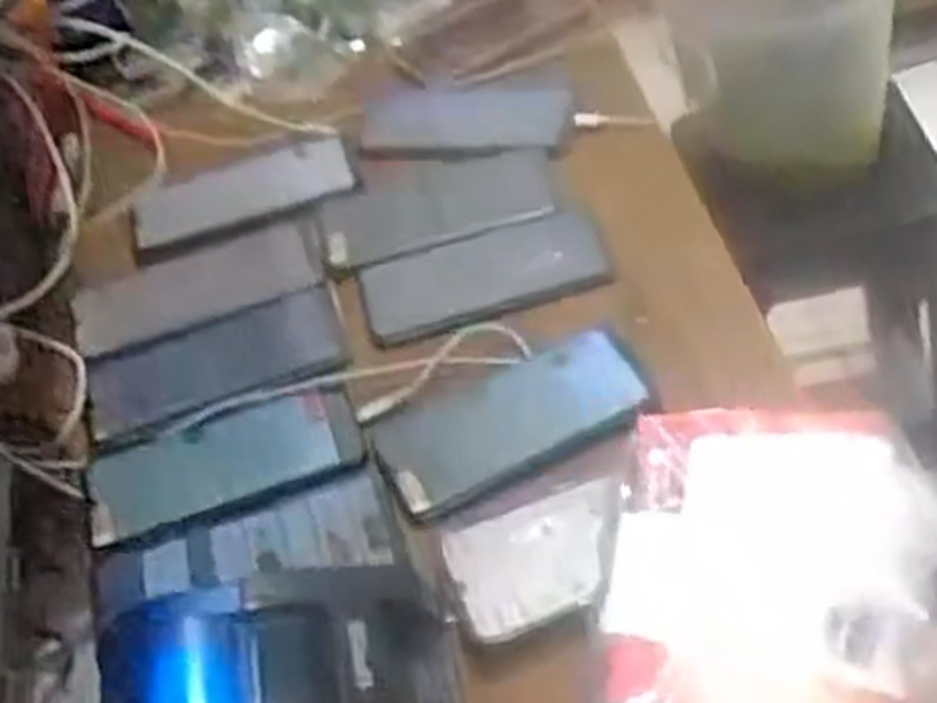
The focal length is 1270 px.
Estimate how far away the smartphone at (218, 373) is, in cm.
80.8
